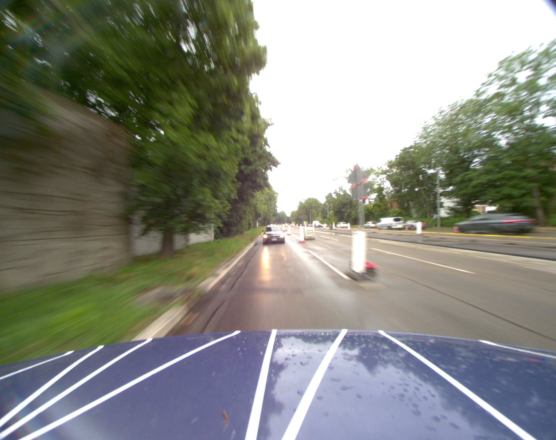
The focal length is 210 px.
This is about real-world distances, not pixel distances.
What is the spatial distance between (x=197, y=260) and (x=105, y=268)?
118 inches

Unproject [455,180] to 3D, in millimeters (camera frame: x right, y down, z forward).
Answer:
(21275, -4713, 25519)

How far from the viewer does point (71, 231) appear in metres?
4.45

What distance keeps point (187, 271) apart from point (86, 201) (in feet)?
9.59

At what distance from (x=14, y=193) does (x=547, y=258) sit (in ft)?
51.2

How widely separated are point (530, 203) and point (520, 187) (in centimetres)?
173

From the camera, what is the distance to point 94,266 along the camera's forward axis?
4.93 m

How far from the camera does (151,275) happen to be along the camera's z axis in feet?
18.6

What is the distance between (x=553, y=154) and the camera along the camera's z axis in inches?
802

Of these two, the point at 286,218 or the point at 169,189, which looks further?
the point at 286,218

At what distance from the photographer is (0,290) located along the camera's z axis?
11.7 ft

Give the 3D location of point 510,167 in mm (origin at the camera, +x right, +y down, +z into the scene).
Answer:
(24851, -5519, 22791)

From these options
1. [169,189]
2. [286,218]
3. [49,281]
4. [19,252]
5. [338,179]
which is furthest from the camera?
[338,179]

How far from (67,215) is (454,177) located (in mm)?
36638

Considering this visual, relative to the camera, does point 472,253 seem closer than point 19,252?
No

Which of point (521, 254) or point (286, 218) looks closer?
point (521, 254)

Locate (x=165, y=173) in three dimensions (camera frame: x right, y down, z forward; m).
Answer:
(-3.98, -1.64, 7.32)

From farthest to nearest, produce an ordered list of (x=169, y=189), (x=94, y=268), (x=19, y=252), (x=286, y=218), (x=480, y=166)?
(x=286, y=218)
(x=480, y=166)
(x=169, y=189)
(x=94, y=268)
(x=19, y=252)

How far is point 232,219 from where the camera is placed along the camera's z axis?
18518 mm

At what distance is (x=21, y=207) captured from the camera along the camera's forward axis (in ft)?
12.6

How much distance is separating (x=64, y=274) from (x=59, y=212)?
1.31 metres

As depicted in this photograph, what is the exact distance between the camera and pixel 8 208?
3.70 m

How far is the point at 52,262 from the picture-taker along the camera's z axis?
4.17 m
